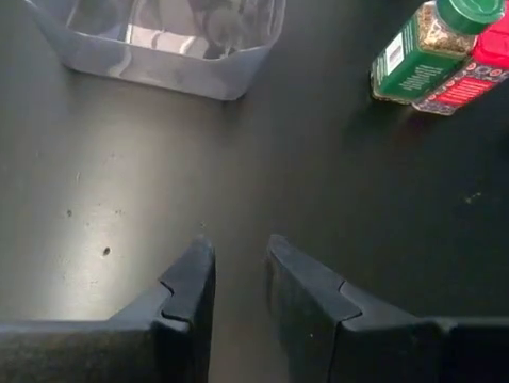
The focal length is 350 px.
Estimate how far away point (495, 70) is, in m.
0.289
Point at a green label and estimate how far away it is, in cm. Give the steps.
Pixel: (411, 69)
Edges: (387, 47), (433, 88)
Size in pixels = √((433 − 387)² + (88 − 47)²) = 62 px
Real size ≈ 5.8 cm
Depth = focal length × real size ÷ size in pixels = 350 × 5.8 ÷ 62 = 32.7 cm
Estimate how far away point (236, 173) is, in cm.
32.1
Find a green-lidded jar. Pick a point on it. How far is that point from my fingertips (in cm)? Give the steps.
Where the fingertips would meet: at (237, 255), depth ≈ 11.0 cm
Green-lidded jar: at (430, 47), depth ≈ 28.1 cm
Forward = object depth − fingertip depth = 28.1 − 11.0 = 17.1 cm
Right of the fingertips ≈ 17.5 cm
Down from the fingertips ≈ -14.0 cm
Distance = √(forward² + right² + down²) = √(17.1² + 17.5² + (-14.0)²) = 28.2 cm
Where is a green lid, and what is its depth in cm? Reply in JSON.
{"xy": [469, 15], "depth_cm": 25.1}
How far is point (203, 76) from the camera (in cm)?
30.4
